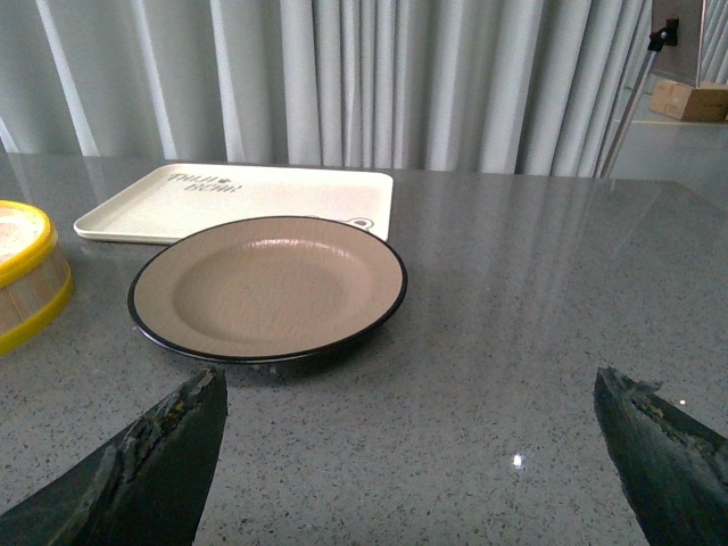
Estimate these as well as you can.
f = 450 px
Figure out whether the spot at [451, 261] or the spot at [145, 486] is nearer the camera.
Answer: The spot at [145, 486]
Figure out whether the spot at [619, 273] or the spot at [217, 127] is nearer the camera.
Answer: The spot at [619, 273]
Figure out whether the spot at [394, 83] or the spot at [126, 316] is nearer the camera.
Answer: The spot at [126, 316]
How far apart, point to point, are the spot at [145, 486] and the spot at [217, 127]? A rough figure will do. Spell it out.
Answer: Eighty-four centimetres
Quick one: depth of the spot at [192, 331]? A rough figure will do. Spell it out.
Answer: Thirty-four centimetres
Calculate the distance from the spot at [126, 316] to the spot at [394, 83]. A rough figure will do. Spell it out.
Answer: Fifty-three centimetres
